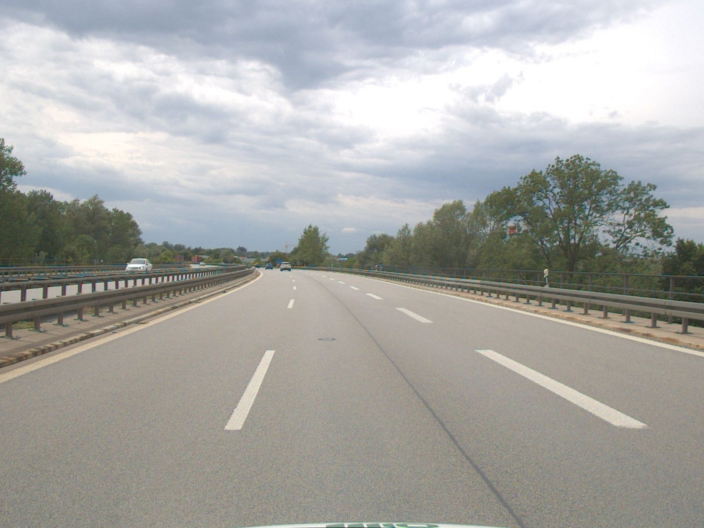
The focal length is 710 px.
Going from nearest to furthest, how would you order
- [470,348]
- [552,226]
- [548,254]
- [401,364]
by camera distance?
1. [401,364]
2. [470,348]
3. [552,226]
4. [548,254]

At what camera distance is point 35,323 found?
14311 mm

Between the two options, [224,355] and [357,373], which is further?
[224,355]

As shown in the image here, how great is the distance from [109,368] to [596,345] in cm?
829

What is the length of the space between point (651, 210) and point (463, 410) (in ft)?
213

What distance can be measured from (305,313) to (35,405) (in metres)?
13.8

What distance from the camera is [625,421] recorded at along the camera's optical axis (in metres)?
6.76

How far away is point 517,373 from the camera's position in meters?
9.64

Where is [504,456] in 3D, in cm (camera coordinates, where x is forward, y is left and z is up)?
(550, -117, -141)

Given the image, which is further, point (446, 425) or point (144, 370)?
point (144, 370)

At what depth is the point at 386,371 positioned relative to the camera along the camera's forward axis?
988 cm

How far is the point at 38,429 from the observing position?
6.35 m

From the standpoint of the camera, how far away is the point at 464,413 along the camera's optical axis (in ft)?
23.4

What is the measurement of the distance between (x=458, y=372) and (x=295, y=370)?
89.4 inches

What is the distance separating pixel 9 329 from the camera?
1274 centimetres

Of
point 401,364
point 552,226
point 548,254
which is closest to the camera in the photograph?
point 401,364

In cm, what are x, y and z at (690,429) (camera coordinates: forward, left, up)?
(644, -305, -142)

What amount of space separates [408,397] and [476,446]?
6.78ft

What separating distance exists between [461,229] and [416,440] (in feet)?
237

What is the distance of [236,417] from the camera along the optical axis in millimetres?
6895

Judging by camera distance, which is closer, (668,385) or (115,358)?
(668,385)

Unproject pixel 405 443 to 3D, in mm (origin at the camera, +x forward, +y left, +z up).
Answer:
(5999, -445, -1445)

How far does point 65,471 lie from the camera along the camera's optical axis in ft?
16.8
